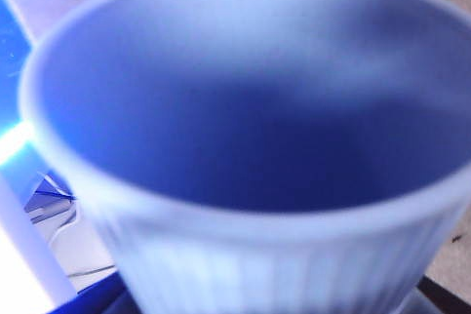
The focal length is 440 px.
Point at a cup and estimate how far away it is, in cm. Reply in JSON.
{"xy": [273, 136], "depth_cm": 12.0}
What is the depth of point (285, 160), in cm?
12.3
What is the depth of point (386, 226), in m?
0.061
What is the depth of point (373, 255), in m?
0.064
